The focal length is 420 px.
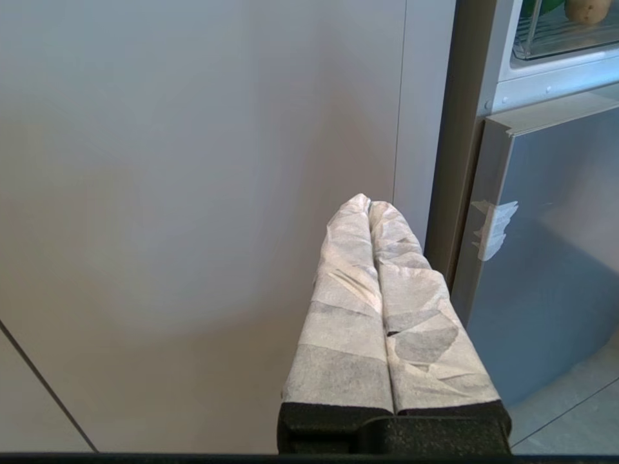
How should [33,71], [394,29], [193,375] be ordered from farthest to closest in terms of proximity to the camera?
1. [193,375]
2. [394,29]
3. [33,71]

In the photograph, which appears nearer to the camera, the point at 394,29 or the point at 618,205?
the point at 394,29

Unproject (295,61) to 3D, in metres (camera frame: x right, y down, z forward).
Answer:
(-0.014, -0.169, 0.423)

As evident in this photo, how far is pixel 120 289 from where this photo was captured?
1.566ft

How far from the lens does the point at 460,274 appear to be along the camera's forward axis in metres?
0.662

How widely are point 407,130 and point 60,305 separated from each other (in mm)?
445

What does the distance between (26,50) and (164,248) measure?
21.6cm

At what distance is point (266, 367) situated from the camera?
66.4cm

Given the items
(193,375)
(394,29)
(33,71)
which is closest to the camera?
(33,71)

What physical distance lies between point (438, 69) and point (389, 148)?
0.356ft

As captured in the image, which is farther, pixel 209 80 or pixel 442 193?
pixel 442 193

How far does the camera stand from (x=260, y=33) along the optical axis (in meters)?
0.396

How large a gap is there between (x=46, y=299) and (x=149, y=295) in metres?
0.100

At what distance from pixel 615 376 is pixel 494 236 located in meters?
0.847

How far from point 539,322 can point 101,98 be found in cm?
83.0

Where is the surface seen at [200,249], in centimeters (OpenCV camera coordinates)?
(-12.4, 2.0, 49.2)

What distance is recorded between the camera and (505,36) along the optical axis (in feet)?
1.624

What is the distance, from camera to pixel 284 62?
0.419 metres

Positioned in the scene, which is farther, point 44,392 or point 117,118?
point 44,392

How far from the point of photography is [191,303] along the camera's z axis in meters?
0.530

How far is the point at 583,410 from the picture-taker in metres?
1.024

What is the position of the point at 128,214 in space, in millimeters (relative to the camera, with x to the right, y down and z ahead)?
(-181, -18, 434)

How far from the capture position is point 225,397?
662mm
